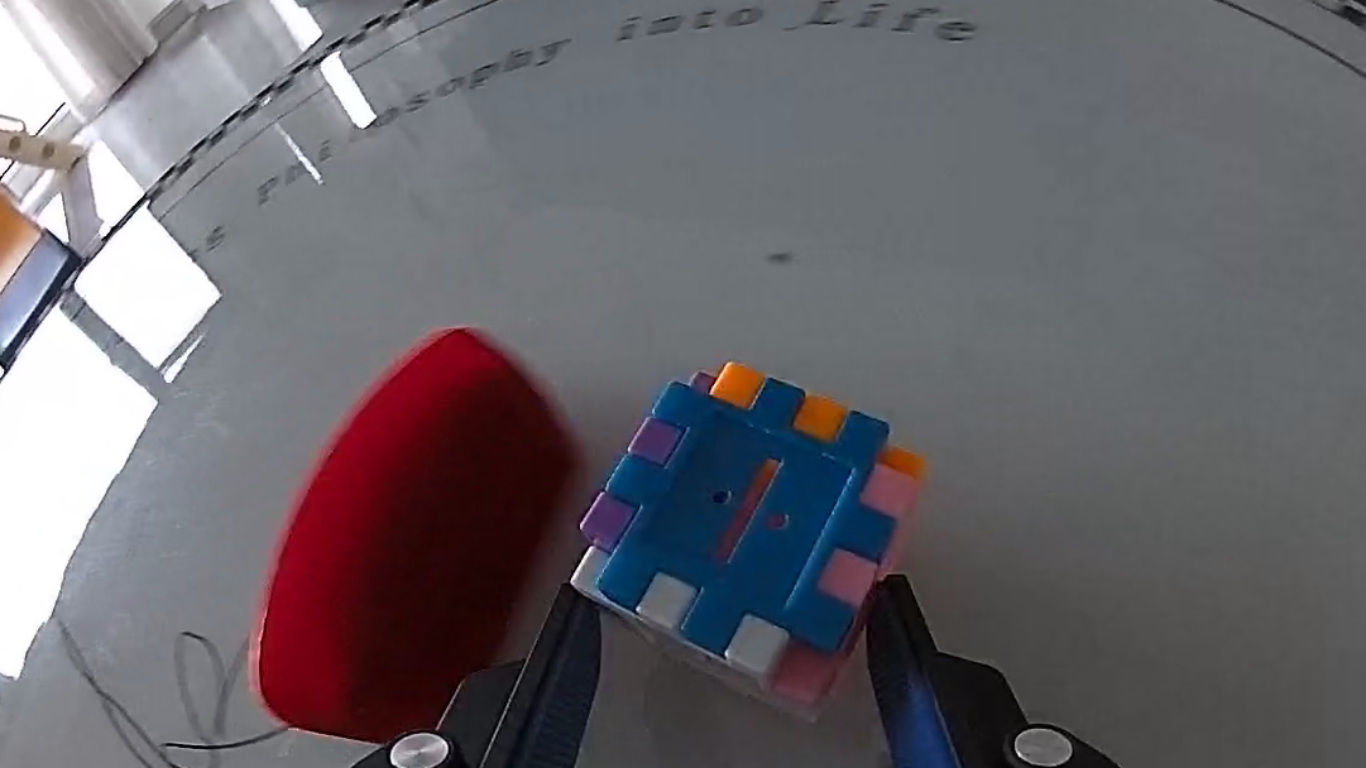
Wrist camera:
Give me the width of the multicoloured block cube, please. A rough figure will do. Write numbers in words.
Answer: four centimetres
